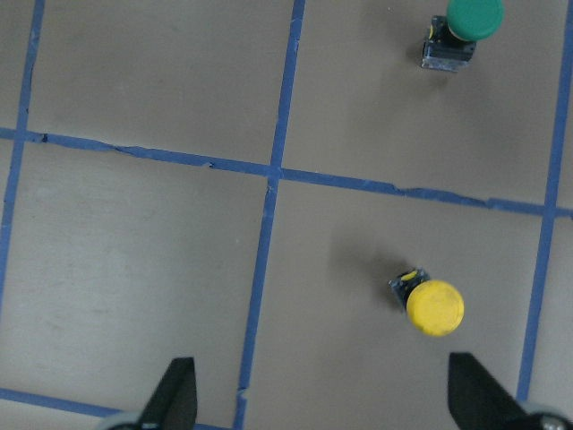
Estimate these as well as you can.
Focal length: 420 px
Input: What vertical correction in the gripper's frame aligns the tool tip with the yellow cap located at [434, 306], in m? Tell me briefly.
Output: It's 0.021 m down in the gripper's frame.
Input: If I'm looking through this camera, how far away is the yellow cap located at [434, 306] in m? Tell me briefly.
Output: Roughly 0.290 m.
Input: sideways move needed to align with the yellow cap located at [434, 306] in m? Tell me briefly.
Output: It's 0.090 m right.
